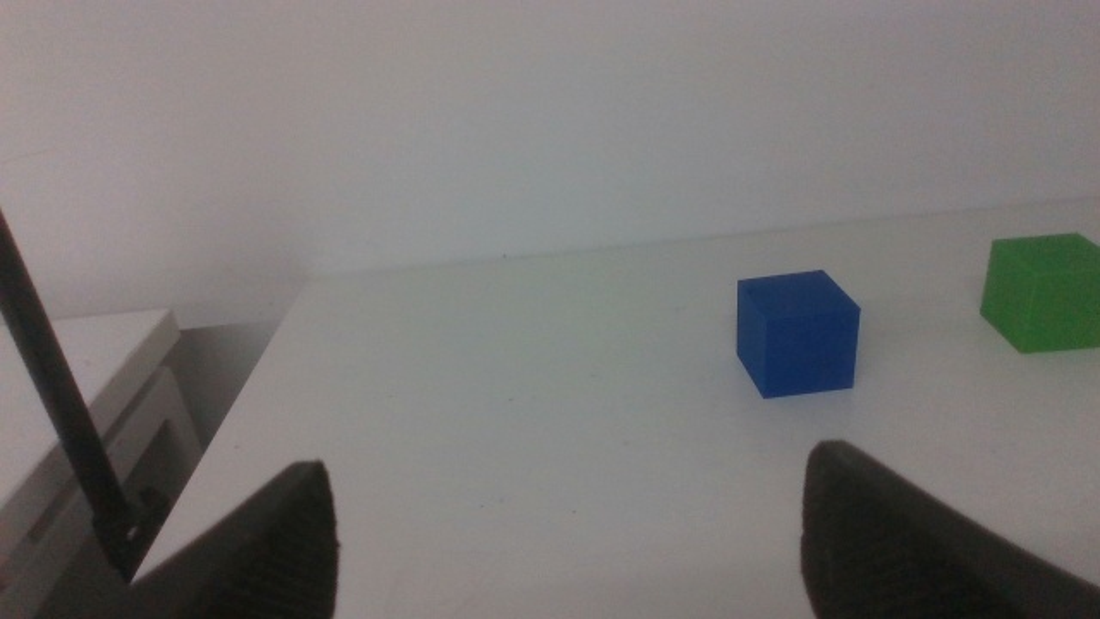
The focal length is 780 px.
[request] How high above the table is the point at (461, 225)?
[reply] 3.6 cm
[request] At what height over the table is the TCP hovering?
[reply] 17.5 cm
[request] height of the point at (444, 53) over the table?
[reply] 17.2 cm
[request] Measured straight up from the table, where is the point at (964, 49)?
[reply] 13.0 cm
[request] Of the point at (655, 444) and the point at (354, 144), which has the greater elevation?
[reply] The point at (354, 144)
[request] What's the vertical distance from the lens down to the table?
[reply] 25.7 cm
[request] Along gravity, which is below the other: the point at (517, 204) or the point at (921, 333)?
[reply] The point at (921, 333)
